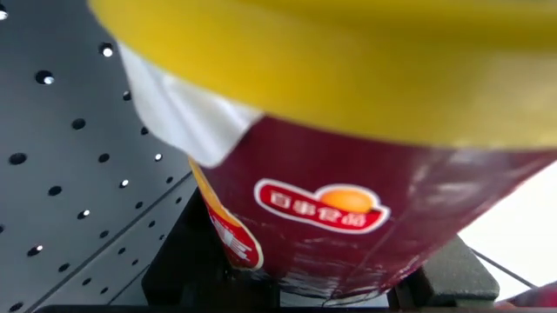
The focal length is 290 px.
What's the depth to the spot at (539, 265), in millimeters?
229 millimeters.
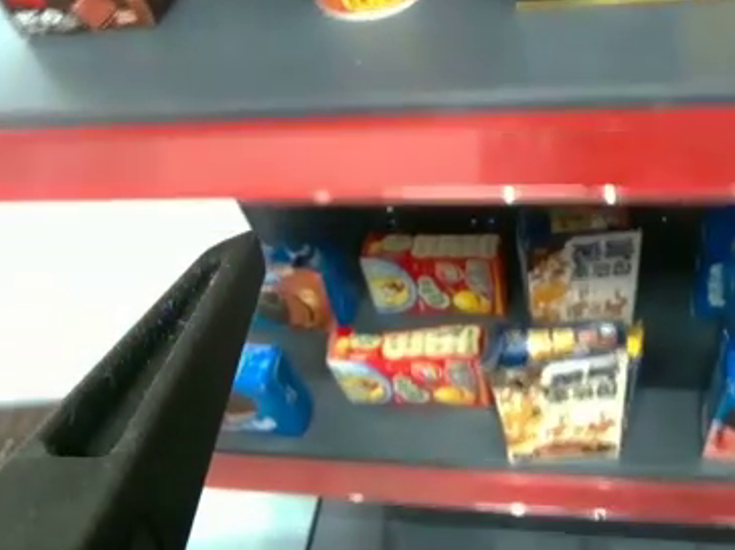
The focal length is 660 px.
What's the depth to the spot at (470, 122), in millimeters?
300 millimeters.
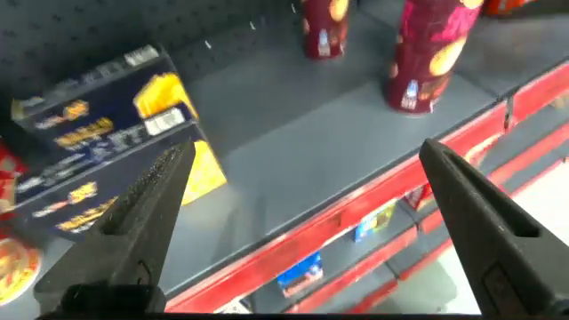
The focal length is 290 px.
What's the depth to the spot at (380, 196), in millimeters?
324 millimeters.
